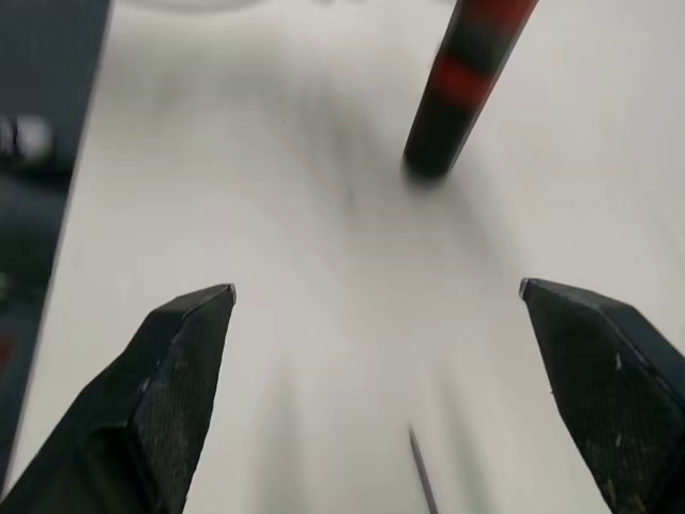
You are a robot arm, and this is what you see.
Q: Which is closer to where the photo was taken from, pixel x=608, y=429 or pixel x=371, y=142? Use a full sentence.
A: Of pixel x=371, y=142 and pixel x=608, y=429, the one nearer the lens is pixel x=608, y=429.
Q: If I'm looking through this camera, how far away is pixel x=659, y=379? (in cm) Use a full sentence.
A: From the lens, pixel x=659, y=379 is about 5.9 centimetres away.
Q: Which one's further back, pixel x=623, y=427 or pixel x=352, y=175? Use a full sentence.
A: Depth comparison of pixel x=623, y=427 and pixel x=352, y=175: the farther is pixel x=352, y=175.
